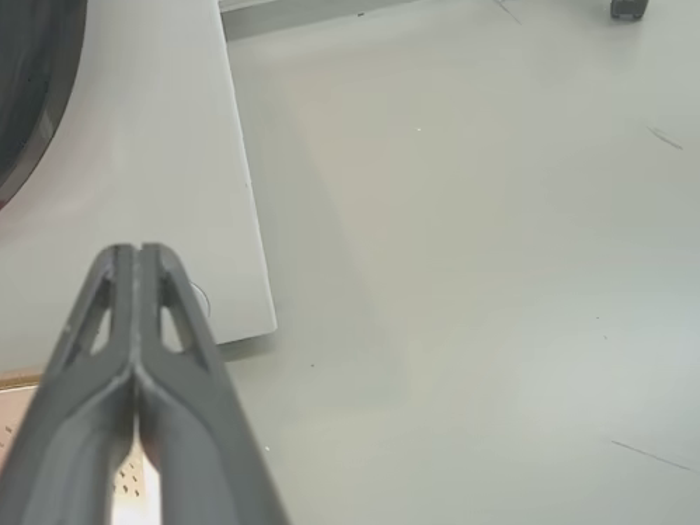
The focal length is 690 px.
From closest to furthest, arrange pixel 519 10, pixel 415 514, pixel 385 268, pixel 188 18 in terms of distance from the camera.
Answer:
pixel 188 18 → pixel 415 514 → pixel 385 268 → pixel 519 10

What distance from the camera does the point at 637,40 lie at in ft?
3.363

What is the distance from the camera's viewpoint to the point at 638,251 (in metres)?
0.739

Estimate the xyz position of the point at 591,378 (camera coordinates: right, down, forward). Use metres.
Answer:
(0.188, 0.093, 0.632)

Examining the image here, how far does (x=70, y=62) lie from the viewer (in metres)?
0.391

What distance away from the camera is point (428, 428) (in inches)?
23.68

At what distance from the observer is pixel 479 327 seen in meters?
0.677

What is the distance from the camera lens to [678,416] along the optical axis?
60.5cm

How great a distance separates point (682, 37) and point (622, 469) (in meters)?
0.670

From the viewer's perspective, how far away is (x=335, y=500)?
55.5 cm

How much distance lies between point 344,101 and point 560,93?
0.264 metres

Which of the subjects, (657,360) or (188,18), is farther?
(657,360)

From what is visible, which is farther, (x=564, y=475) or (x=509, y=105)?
(x=509, y=105)

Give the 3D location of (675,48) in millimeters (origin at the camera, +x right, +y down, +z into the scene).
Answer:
(401, -274, 1003)

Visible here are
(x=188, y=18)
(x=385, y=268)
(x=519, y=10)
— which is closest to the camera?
(x=188, y=18)

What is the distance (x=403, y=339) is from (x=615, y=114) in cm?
42.4

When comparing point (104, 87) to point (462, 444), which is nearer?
point (104, 87)

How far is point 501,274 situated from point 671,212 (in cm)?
18.2

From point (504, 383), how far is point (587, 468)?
0.090m

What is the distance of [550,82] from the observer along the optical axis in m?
0.973

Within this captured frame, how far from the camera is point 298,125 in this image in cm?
95.2

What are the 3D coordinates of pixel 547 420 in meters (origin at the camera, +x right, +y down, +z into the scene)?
(0.149, 0.123, 0.605)

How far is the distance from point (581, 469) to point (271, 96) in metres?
0.651
